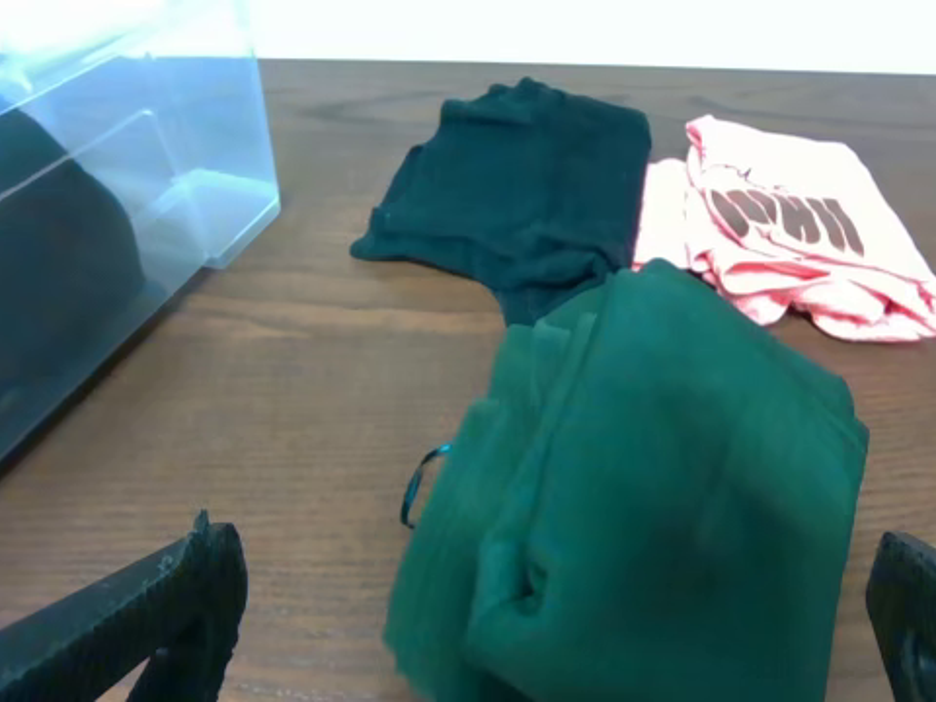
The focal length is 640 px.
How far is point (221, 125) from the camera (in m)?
0.311
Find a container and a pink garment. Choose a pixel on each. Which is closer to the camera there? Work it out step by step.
Container: at (108, 192), depth: about 24.9 cm
Pink garment: at (767, 215), depth: about 32.3 cm
Depths: 24.9 < 32.3
Closer to the camera: container
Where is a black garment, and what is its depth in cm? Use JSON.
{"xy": [507, 207], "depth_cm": 36.5}
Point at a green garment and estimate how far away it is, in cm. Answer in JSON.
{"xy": [621, 574], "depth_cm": 16.9}
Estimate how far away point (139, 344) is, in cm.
30.5
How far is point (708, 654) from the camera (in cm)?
17.6
